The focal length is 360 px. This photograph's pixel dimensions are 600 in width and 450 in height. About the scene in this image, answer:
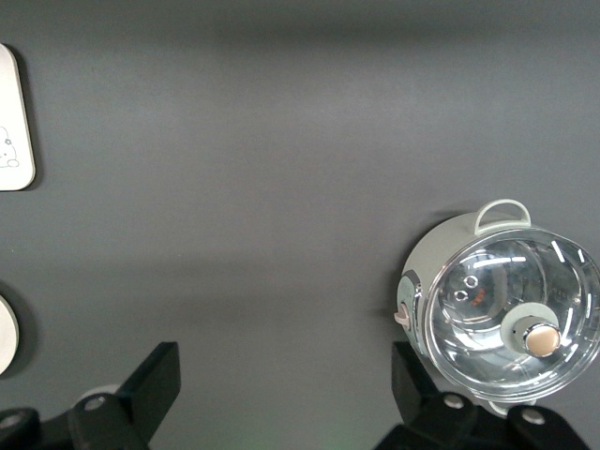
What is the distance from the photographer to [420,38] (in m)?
0.532

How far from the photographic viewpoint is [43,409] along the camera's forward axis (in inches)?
25.78

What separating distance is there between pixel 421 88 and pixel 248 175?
295 mm

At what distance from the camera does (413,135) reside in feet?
1.832

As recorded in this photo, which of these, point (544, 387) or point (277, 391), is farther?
point (277, 391)

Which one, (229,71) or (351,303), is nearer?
(229,71)

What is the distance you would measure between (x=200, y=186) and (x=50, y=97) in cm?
26.5

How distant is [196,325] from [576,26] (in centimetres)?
74.9

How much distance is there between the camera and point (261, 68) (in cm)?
54.3

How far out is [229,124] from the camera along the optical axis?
0.558m

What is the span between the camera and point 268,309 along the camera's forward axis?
0.614m

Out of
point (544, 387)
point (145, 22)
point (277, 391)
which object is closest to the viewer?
point (544, 387)

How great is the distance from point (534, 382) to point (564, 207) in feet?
0.912

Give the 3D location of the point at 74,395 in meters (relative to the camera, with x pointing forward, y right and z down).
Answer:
(0.649, -0.412, 0.305)

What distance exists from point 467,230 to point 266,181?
0.992 ft

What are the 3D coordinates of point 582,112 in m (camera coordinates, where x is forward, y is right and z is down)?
(0.549, 0.428, -0.175)

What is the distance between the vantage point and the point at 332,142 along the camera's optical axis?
0.562 metres

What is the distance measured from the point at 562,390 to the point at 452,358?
31.8 centimetres

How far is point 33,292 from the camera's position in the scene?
0.613 meters

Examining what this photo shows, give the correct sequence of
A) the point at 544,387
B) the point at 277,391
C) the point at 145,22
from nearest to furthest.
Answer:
the point at 544,387 → the point at 145,22 → the point at 277,391

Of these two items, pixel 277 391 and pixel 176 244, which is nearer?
pixel 176 244

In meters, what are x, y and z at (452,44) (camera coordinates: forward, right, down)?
(0.533, 0.222, -0.270)

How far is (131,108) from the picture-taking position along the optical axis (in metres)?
0.555
